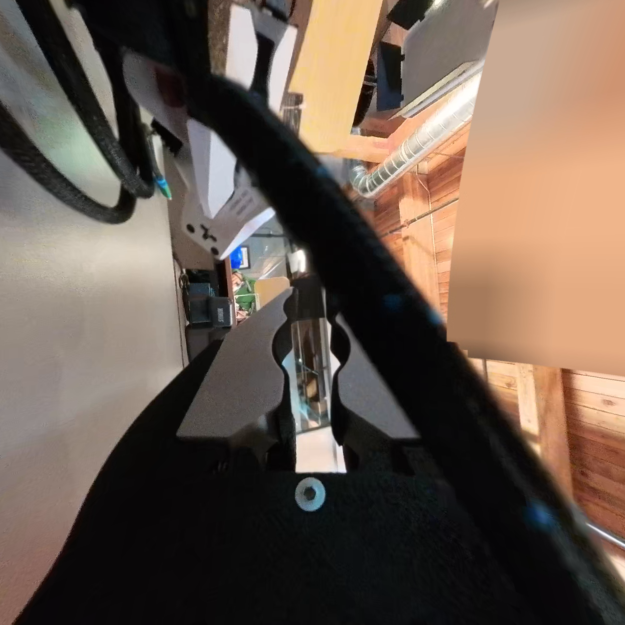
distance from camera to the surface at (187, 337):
19.2 inches
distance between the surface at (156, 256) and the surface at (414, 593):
13.6 inches
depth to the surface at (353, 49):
18.8 inches
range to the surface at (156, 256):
12.0 inches
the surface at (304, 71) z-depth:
18.1 inches
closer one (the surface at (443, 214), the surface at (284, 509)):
the surface at (284, 509)
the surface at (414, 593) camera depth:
1.5 inches
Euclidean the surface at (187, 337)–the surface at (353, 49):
24.0 inches
